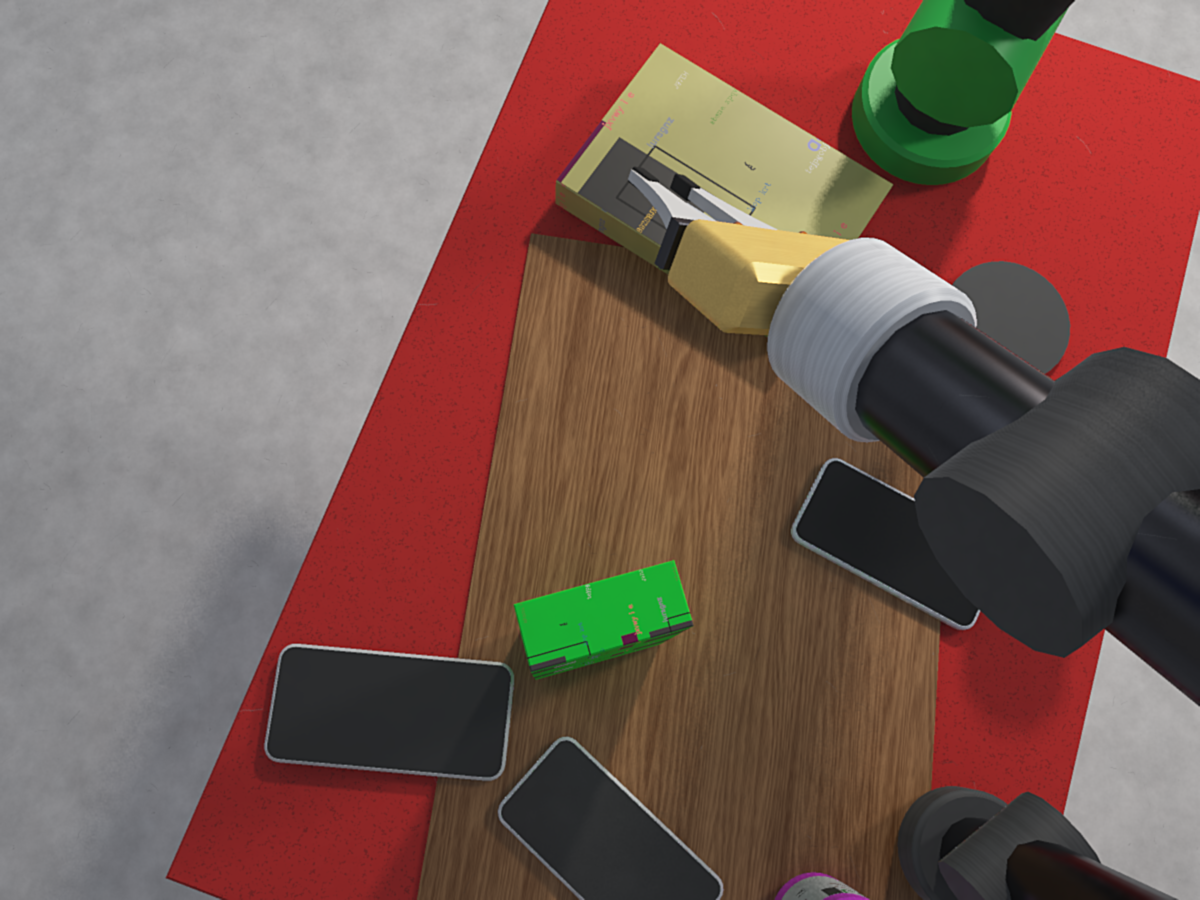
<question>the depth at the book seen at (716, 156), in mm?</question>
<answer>approx. 757 millimeters</answer>
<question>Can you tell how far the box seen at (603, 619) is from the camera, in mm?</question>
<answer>approx. 534 millimeters</answer>
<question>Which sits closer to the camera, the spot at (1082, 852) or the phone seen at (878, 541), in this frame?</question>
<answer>the spot at (1082, 852)</answer>
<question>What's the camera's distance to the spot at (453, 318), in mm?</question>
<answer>approx. 756 millimeters</answer>
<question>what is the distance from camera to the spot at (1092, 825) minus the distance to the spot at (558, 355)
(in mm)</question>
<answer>approx. 748 millimeters</answer>
